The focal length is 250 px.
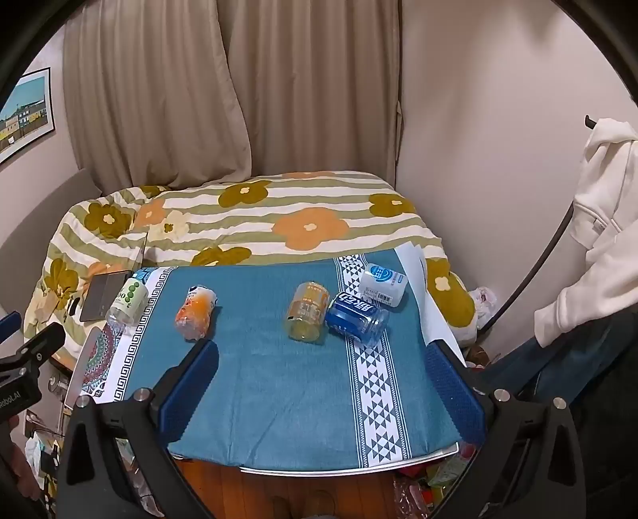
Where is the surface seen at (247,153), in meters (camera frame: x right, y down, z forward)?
(-0.398, -0.655, 1.200)

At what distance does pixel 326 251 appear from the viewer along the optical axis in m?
0.84

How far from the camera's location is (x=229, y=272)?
0.51m

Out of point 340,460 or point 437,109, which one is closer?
point 340,460

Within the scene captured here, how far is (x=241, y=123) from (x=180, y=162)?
50.2 centimetres

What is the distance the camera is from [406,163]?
4.145ft

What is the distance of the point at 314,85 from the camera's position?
1.10 meters

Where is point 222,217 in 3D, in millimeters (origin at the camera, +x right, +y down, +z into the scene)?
(-440, -246, 1030)

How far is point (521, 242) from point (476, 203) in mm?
264

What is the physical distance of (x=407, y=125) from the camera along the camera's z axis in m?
1.15

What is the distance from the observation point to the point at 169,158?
4.157 ft

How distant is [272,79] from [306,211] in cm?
84.3

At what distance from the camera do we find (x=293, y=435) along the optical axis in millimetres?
274

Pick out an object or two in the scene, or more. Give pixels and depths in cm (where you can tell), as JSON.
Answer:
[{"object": "table", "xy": [347, 470], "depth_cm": 23.5}, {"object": "orange-printed cup", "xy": [196, 311], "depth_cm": 36.6}, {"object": "white hoodie", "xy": [599, 223]}, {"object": "yellow cup", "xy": [306, 311], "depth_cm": 36.0}, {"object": "white cup", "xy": [382, 282], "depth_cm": 40.5}, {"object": "blue cup", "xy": [356, 316], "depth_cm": 35.2}]

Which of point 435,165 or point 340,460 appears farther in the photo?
point 435,165

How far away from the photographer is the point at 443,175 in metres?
0.94

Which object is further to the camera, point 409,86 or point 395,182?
point 395,182

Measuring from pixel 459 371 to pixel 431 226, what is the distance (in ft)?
3.87
